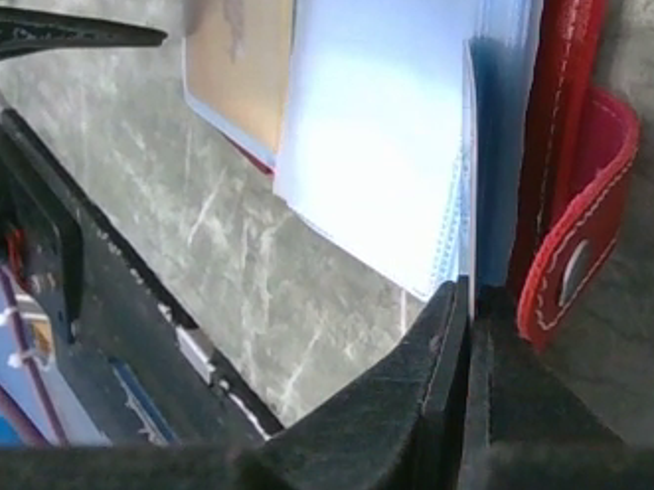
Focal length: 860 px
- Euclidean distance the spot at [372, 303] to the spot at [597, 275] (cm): 8
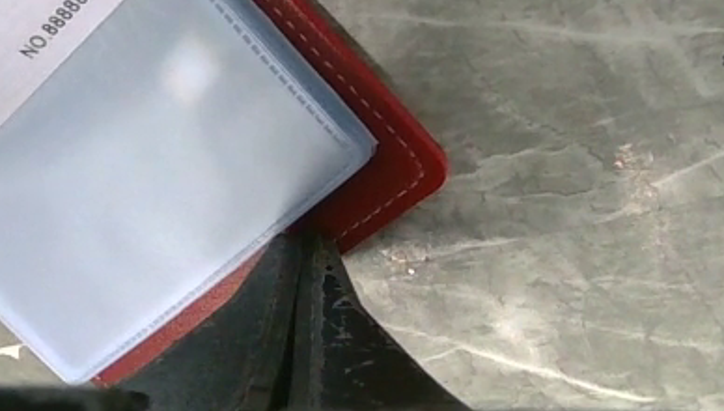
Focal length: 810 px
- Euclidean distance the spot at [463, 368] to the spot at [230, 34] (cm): 8
